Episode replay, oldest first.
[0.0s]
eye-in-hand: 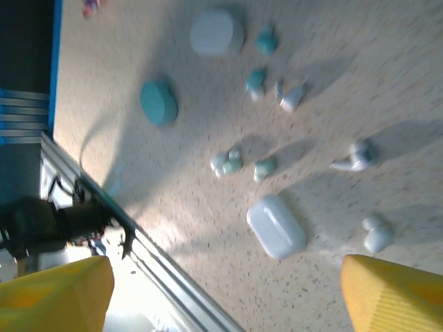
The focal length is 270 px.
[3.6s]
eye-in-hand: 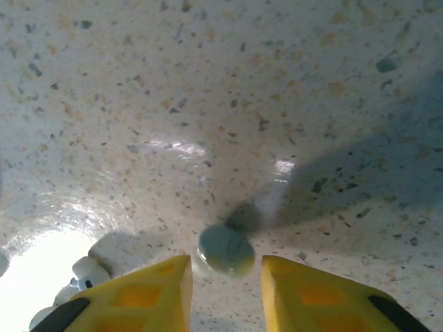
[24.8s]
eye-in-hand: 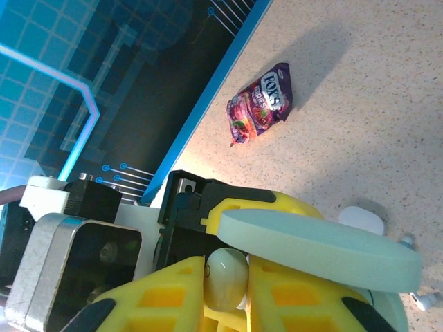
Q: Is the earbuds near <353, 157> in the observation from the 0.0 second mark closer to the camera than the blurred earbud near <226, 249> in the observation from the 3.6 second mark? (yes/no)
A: no
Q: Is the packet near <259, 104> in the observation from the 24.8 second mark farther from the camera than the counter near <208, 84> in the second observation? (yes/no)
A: yes
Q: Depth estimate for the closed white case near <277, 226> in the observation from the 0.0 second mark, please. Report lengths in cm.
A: 24.6
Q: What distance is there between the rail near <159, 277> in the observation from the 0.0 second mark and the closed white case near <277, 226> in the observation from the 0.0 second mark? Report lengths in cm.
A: 24.5
